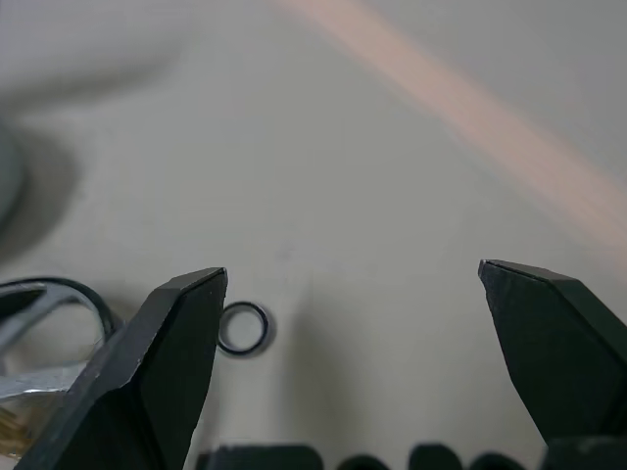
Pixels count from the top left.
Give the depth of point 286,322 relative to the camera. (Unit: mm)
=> Approximately 138 millimeters
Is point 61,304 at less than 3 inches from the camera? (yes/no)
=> No
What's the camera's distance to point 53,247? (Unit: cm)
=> Approximately 15.3 centimeters
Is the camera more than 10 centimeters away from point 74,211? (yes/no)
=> Yes
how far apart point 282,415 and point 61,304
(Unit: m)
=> Approximately 0.085 meters
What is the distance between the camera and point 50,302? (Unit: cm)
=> Approximately 13.0 centimeters
